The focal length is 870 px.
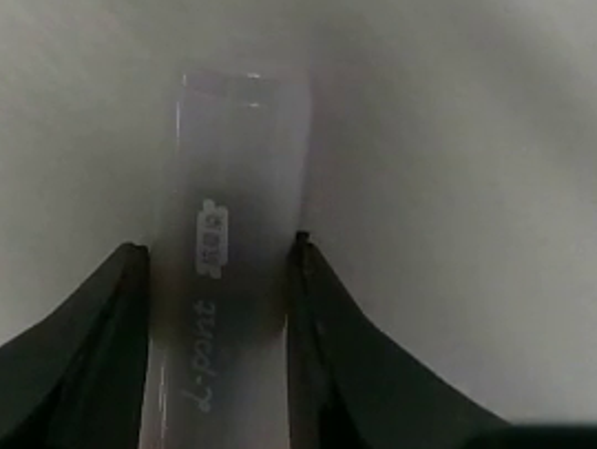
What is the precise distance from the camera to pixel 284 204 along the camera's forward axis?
0.463ft

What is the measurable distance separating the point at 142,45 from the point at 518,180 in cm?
6.6

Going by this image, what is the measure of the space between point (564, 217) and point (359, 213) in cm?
3.4

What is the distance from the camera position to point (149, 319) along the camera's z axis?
137mm

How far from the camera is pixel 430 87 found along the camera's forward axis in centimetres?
14.0

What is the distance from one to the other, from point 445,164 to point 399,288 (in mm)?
24

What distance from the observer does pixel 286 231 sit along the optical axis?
0.143 m

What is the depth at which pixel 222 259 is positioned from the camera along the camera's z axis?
0.140m

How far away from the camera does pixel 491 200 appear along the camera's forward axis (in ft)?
0.482

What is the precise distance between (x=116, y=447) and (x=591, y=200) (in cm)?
8.7

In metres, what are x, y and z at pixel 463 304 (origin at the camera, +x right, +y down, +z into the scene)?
(0.029, 0.014, 0.155)

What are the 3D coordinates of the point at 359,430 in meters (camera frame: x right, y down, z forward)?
(0.005, 0.017, 0.073)

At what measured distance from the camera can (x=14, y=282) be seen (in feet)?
0.522

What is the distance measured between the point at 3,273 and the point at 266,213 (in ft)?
0.178

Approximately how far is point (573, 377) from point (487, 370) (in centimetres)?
1.5

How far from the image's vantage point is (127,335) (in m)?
0.114

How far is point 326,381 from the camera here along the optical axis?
0.090 m

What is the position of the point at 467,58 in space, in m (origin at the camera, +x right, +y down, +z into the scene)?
(0.027, -0.027, 0.138)
